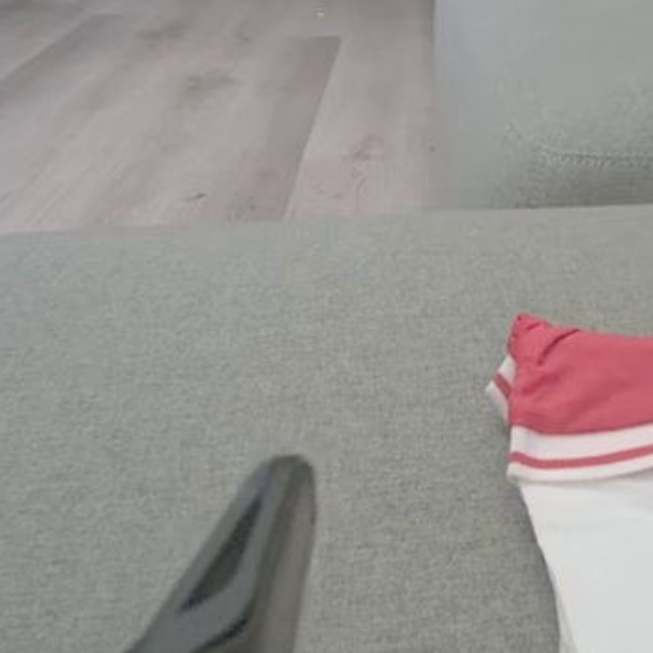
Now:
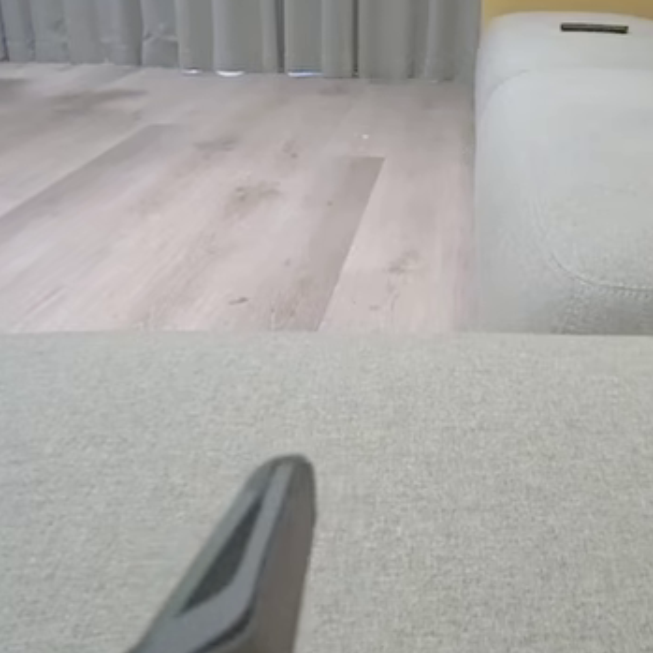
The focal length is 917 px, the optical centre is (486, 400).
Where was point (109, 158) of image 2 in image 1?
[51, 54]
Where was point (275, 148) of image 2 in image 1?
[226, 33]
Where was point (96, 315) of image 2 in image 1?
[47, 222]
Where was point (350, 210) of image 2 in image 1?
[308, 95]
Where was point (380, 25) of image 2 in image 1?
out of view
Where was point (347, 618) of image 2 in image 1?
hidden
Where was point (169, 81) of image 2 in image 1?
out of view
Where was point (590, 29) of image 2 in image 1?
out of view
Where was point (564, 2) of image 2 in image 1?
out of view
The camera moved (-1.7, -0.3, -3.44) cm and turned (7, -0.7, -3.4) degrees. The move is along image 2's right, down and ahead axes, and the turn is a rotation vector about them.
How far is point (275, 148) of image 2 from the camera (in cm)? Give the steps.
Same point in image 1: (226, 33)
Lens distortion: small
With the camera's turn undone = (226, 33) rotated by (-7, 0.7, 3.4) degrees = (266, 145)
Shift in x = 266 - 275 = -9 px, too small to triangulate
Depth ≈ 250.4 cm
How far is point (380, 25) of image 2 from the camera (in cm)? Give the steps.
Same point in image 1: out of view, so can't triangulate
Depth ≈ 370.9 cm
